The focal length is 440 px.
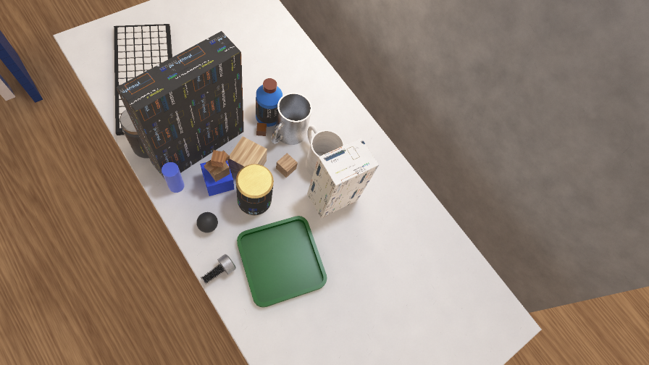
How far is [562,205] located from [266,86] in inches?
25.81

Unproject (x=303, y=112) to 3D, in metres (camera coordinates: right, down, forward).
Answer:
(-0.048, -0.161, 1.021)

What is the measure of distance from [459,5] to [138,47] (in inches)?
28.98

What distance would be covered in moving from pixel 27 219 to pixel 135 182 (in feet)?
1.378

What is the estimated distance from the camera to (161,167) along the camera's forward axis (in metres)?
0.891

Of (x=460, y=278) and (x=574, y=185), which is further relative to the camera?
(x=460, y=278)

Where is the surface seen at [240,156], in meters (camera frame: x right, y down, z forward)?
(-0.179, -0.056, 0.939)

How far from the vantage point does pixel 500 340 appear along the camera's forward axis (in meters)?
0.928

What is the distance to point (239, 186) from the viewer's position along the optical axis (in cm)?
86.0

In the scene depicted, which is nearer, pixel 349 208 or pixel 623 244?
pixel 623 244

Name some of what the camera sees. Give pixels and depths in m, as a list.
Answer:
- bolt [219,269]: 0.873 m
- can [254,189]: 0.862 m
- block [286,165]: 0.977 m

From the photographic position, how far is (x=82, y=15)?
2163mm

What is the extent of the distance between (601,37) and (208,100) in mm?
656

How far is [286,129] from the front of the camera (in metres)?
0.976

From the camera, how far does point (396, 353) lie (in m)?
0.886

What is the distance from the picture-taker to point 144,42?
1.068 metres

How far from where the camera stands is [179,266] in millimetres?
1763
